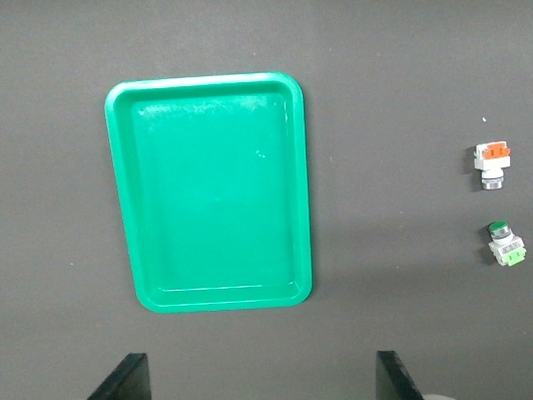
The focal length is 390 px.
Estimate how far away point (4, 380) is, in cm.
65.1
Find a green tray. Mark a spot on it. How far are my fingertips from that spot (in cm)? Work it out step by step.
Where the fingertips would meet: pixel (264, 377), depth: about 16.4 cm
Green tray: pixel (208, 148), depth: about 55.3 cm
Ahead = object depth - fingertip depth = 55.3 - 16.4 = 38.9 cm
Right of the fingertips: about -10.3 cm
Down from the fingertips: about -17.9 cm
Straight-line distance = sqrt(ahead^2 + right^2 + down^2) = sqrt(38.9^2 + (-10.3)^2 + (-17.9)^2) = 44.0 cm
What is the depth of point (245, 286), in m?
0.61
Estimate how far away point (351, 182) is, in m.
0.57
